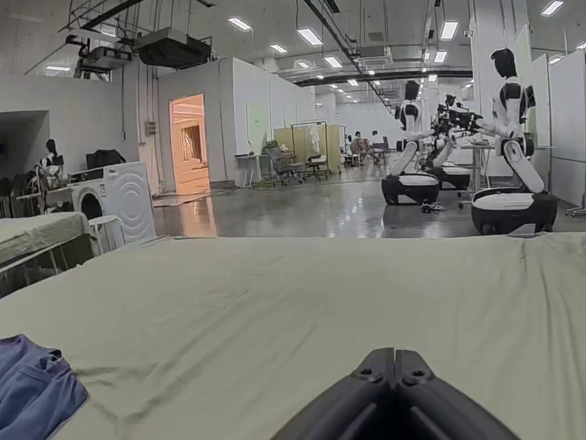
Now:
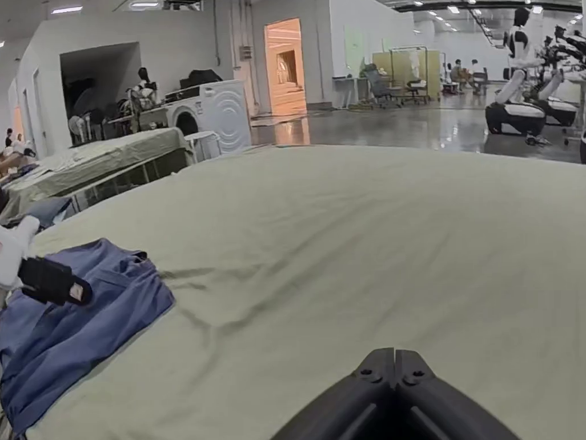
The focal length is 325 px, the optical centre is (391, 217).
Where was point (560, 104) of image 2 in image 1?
[454, 168]
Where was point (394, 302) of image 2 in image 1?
[260, 392]
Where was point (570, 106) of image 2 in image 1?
[464, 169]
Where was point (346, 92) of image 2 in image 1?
[248, 170]
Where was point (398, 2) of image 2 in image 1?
[300, 76]
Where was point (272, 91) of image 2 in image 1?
[177, 168]
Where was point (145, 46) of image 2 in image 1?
[55, 115]
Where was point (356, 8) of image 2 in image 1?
[258, 85]
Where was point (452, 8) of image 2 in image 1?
[352, 81]
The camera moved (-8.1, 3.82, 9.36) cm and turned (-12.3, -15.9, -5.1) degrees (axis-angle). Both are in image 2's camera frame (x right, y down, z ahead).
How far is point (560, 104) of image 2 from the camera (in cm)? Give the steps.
Same point in image 1: (454, 168)
Lens distortion: too large to triangulate
Depth by eye ≈ 433.4 cm
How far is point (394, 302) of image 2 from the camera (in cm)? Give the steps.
Same point in image 1: (260, 392)
Lens distortion: too large to triangulate
Depth by eye ≈ 36.0 cm
